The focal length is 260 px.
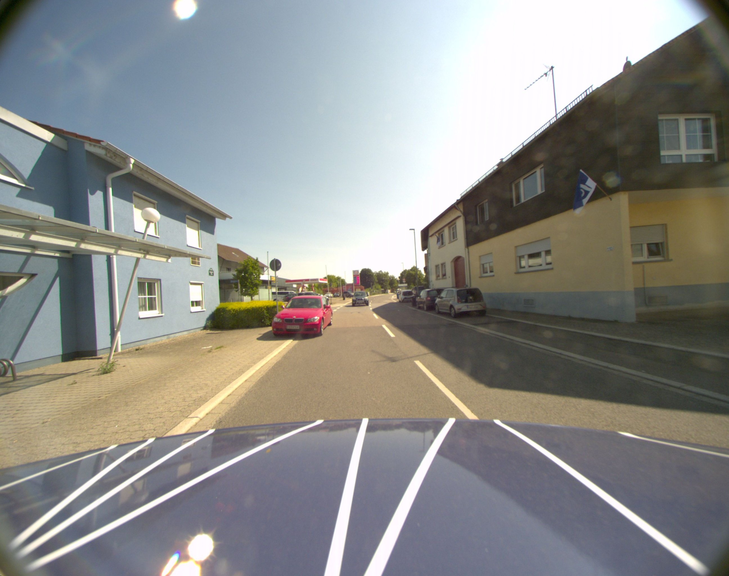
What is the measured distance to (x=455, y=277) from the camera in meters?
20.7

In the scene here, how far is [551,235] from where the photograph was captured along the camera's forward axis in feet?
35.0

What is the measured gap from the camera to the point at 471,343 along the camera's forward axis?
777cm

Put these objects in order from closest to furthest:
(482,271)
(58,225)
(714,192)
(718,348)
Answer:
(718,348) < (58,225) < (714,192) < (482,271)

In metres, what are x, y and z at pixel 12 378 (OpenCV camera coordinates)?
(-7.58, 1.87, 5.49)

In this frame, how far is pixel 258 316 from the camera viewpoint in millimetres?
11955

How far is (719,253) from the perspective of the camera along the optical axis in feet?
30.4

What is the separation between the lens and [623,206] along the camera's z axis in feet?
26.3

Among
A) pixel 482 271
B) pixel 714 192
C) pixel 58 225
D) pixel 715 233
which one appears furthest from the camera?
pixel 482 271

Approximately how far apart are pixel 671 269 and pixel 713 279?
147 centimetres

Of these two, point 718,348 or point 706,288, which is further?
point 706,288

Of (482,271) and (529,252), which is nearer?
(529,252)

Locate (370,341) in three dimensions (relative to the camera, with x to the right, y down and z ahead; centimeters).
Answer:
(16, 169, 862)

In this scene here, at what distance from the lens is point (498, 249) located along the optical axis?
1429 centimetres

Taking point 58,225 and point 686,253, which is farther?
point 686,253

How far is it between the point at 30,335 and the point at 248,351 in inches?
181

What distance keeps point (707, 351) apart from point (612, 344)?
1.43 metres

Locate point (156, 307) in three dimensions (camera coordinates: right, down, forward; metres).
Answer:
(-7.33, 0.59, 8.97)

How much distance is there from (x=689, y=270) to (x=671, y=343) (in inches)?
235

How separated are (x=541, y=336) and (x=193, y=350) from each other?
10779 mm

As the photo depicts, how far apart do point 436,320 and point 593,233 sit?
7193 millimetres

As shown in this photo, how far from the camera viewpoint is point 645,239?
31.4 ft

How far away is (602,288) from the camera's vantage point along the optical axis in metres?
8.73
